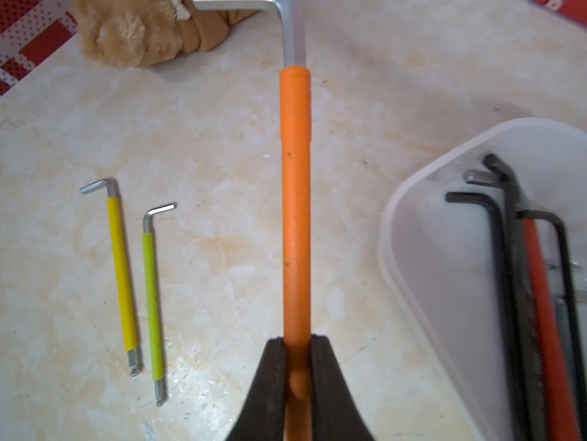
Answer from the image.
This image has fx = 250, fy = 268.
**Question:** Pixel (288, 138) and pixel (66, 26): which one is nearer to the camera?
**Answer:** pixel (288, 138)

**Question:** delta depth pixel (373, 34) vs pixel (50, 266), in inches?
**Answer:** 1.6

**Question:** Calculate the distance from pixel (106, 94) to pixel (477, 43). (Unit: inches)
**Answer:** 17.1

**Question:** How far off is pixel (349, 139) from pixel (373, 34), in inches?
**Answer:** 5.3

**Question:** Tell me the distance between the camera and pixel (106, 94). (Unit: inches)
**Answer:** 11.7

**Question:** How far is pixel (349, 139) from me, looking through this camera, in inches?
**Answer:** 10.0

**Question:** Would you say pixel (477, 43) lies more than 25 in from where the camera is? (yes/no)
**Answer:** No.

